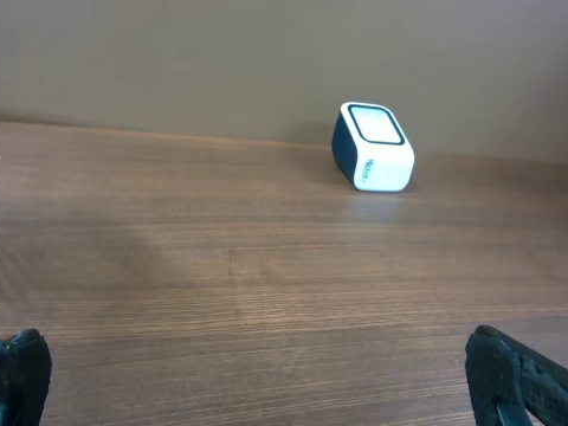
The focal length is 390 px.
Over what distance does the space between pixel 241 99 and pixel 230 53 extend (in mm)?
69

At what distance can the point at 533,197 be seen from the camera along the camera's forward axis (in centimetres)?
63.3

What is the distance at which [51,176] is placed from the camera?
0.426 meters

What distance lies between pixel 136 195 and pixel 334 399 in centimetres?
29.7

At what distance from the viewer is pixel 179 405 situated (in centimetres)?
24.0

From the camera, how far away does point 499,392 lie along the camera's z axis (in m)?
0.078

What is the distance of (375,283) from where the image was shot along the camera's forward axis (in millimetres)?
379

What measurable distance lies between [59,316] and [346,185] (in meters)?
0.387

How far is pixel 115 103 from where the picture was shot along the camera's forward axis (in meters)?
0.546

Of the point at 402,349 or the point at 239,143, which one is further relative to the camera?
the point at 239,143

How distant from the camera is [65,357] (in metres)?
0.251

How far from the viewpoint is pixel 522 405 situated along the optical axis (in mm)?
72

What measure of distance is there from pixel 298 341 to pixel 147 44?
0.439 metres

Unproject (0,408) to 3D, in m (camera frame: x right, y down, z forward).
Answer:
(-0.056, 0.038, 0.072)

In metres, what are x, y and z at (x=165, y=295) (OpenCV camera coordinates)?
(-0.099, 0.068, 0.314)

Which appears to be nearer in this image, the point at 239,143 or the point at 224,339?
the point at 224,339

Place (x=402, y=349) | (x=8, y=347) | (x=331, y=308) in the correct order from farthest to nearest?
(x=331, y=308)
(x=402, y=349)
(x=8, y=347)

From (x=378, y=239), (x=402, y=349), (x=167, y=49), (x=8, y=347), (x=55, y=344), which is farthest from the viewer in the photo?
(x=167, y=49)

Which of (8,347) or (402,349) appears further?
(402,349)

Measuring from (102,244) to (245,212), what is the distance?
0.157 meters

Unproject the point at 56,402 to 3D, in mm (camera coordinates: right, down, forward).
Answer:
(-139, 116, 225)

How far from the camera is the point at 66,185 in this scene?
16.47 inches

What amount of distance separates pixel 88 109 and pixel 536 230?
2.150 ft
